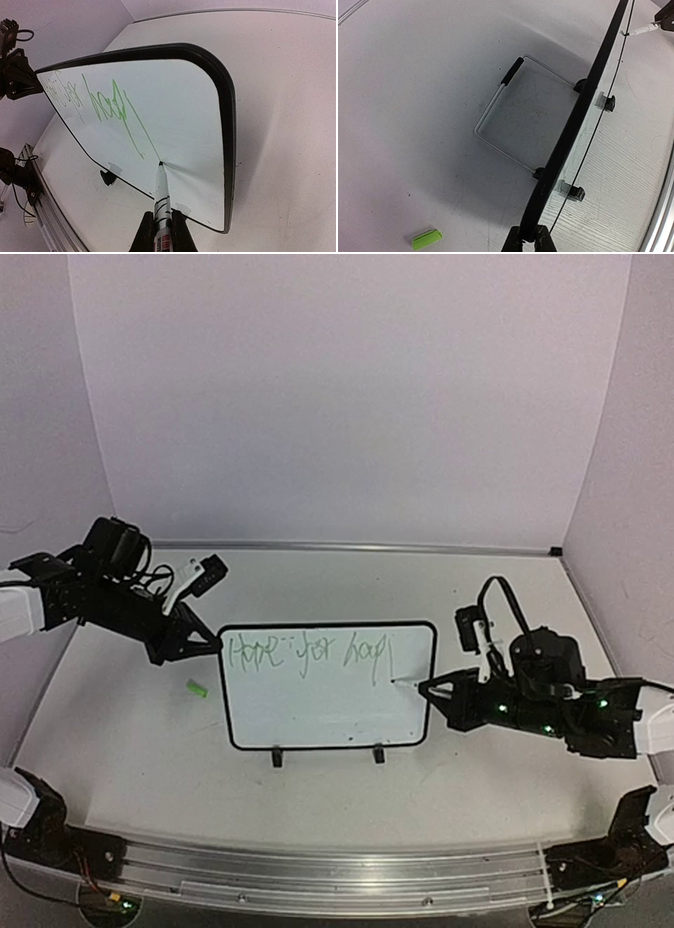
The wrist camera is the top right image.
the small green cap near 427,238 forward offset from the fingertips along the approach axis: 78 mm
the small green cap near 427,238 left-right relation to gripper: left
